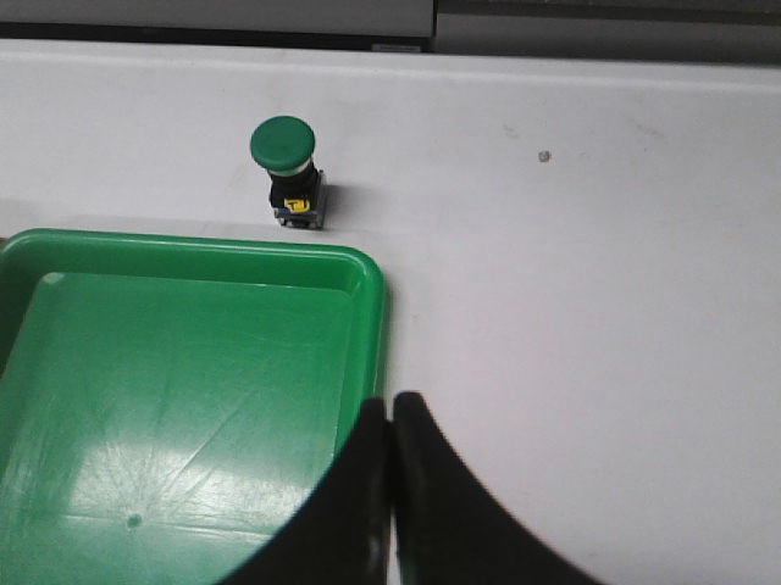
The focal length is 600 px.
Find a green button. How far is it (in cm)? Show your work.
Location: (283, 140)
Opposite edges: (250, 144), (314, 144)
Apparent size = 314 − 250 = 64 px
Actual size ≈ 3.7 cm
Depth = focal length × actual size ÷ apparent size = 600 × 3.7 ÷ 64 = 34.7 cm
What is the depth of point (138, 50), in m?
0.49
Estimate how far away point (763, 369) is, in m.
0.36
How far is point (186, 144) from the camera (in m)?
0.45
